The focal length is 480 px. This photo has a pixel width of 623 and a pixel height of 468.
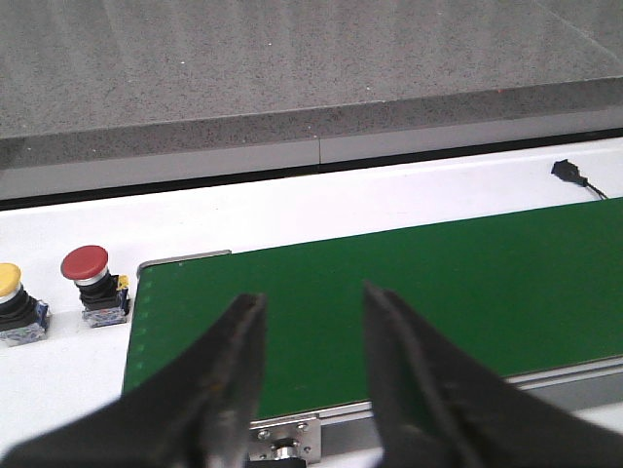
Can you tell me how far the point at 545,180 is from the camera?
1.872ft

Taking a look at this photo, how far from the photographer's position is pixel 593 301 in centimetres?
35.9

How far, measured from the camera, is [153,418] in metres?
0.066

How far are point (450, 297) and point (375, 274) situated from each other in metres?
0.061

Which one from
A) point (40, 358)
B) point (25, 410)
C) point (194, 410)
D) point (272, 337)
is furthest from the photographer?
point (40, 358)

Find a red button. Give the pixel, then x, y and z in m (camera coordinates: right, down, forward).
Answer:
[88,277], at (-0.187, 0.054, 0.400)

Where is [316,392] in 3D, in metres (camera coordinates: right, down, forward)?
(0.003, 0.119, 0.317)

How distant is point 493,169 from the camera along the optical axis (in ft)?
1.940

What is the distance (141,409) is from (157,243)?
47.9 cm

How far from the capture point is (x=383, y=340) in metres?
0.106

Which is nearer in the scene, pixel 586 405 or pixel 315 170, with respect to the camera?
pixel 586 405

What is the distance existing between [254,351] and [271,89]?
1.655 ft

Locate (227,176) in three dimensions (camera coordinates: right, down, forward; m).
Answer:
(-0.107, -0.045, 0.602)

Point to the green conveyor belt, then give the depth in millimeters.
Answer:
[423,277], 386 millimeters

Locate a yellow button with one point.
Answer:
[11,297]

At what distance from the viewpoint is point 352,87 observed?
1.866 ft

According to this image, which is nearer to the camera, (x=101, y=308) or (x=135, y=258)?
(x=101, y=308)

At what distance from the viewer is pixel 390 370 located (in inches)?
3.89

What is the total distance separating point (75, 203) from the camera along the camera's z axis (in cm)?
58.3

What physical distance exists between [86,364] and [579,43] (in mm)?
685
